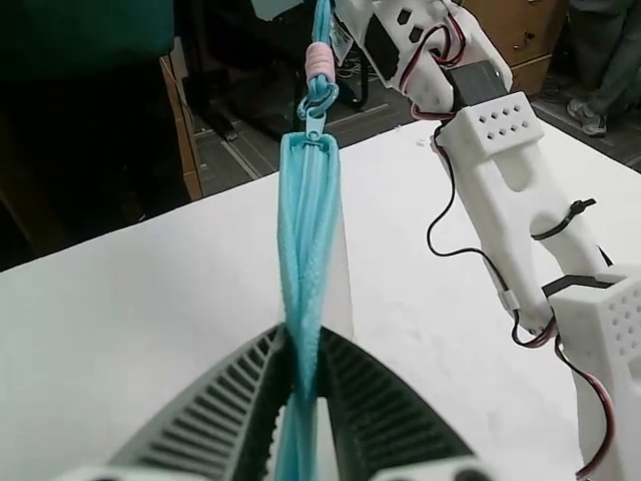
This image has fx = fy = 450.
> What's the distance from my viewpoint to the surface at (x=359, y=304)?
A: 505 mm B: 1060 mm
A
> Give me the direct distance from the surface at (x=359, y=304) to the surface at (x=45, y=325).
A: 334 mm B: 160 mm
A
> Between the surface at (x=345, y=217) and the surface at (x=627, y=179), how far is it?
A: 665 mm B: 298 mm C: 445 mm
C
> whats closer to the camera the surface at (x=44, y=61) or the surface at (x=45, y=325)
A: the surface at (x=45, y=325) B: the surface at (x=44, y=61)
A
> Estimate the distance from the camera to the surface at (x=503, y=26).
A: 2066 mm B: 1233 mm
A
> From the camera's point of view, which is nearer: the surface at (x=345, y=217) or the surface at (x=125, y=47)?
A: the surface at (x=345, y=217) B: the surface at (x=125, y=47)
A
